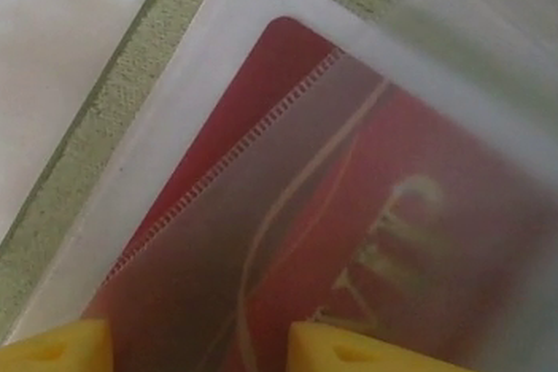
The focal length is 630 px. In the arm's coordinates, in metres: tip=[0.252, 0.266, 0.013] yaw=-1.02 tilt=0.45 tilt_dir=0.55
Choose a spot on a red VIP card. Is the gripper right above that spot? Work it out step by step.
Red VIP card: at (323, 197)
Going straight down, the gripper lands at: (203, 346)
Error right in the image ~ 0.018 m
Error up in the image ~ 0.023 m
Image right, in the arm's axes = (cos(yaw), sin(yaw)) = (cos(-1.02), sin(-1.02)) = (0.523, -0.852)
Image up, in the arm's axes = (-sin(yaw), cos(yaw)) = (0.852, 0.523)
Move = error right * image right + error up * image up = 0.018 * (0.523, -0.852) + 0.023 * (0.852, 0.523) = (0.029, -0.003) m
New position = tip + move = (0.252, 0.266) + (0.029, -0.003) = (0.281, 0.263) m
Length of the move = sqrt(0.029**2 + (-0.003)**2) = 0.029 m
Lined up (within 0.02 m)? 0.029 >= 0.02, so no
